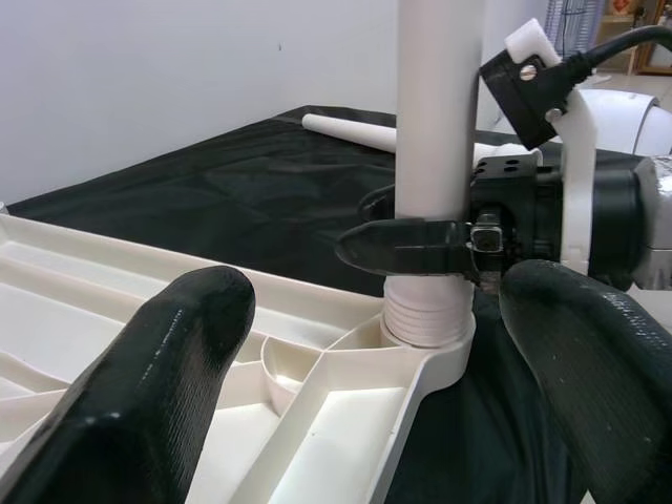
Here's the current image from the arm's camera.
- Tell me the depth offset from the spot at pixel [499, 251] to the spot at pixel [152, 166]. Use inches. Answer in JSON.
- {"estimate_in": 15.6}
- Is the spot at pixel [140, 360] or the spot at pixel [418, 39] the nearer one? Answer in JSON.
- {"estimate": "spot at pixel [140, 360]"}
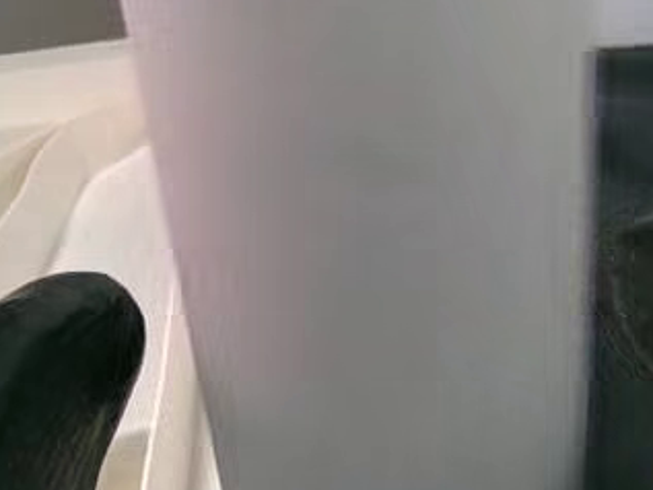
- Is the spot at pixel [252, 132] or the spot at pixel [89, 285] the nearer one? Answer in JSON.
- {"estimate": "spot at pixel [252, 132]"}
